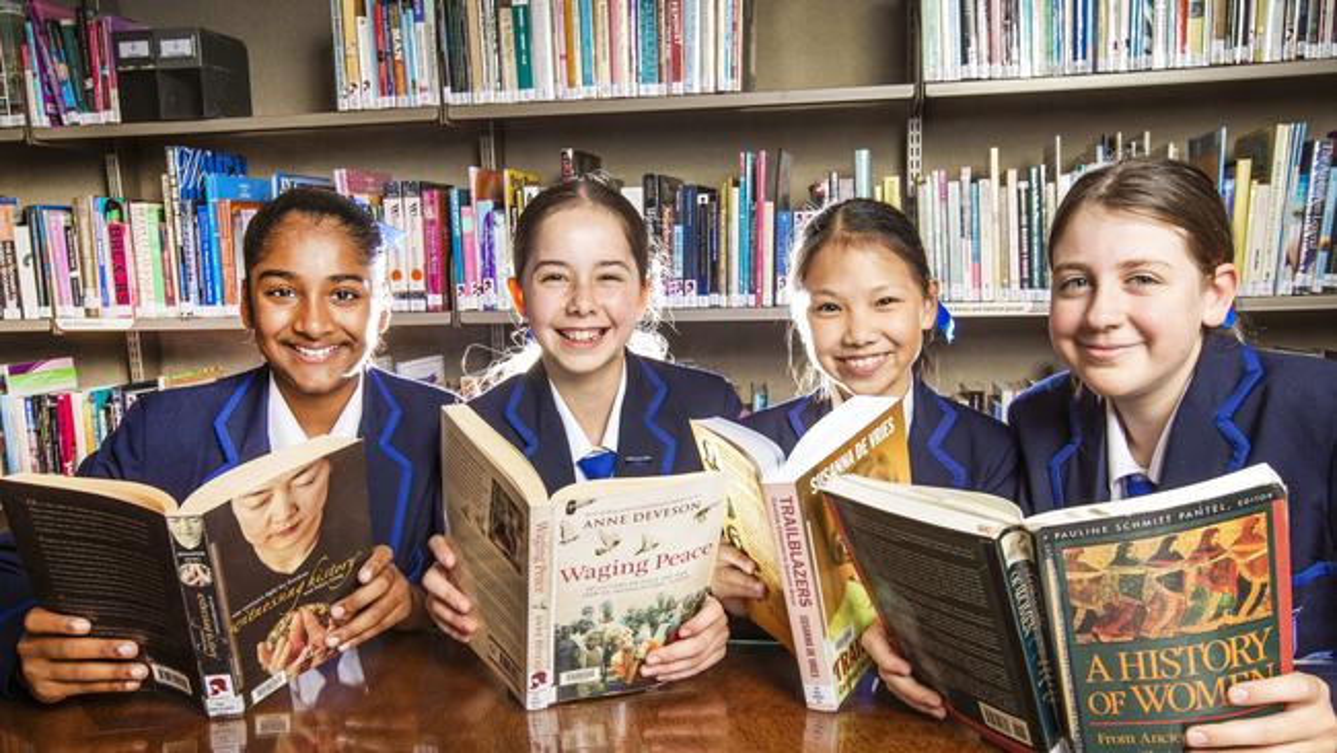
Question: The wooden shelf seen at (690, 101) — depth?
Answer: around 1.83 m

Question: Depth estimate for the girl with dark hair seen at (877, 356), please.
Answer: around 1.31 m

